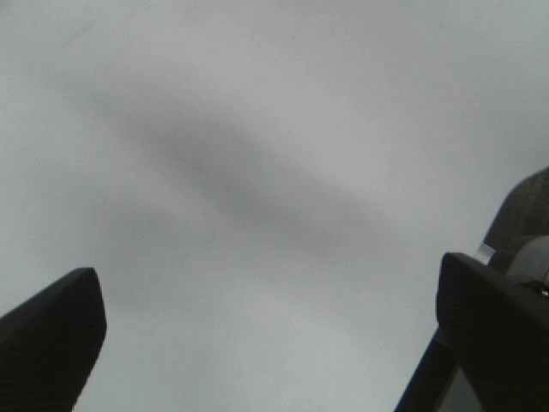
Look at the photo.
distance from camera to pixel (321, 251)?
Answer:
The camera depth at pixel (321, 251) is 253 mm.
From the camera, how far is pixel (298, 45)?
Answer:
Measured from the camera, pixel (298, 45) is 272 mm away.
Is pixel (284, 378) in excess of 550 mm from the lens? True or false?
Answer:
false
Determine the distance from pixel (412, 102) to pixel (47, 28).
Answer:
Measured point to point, pixel (412, 102) and pixel (47, 28) are 228 mm apart.
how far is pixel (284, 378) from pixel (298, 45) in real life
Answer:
The direct distance between pixel (298, 45) and pixel (284, 378) works out to 201 mm.
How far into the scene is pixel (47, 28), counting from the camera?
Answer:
The camera depth at pixel (47, 28) is 254 mm.
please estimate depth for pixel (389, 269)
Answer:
From the viewpoint of this photo, pixel (389, 269) is 256 mm away.
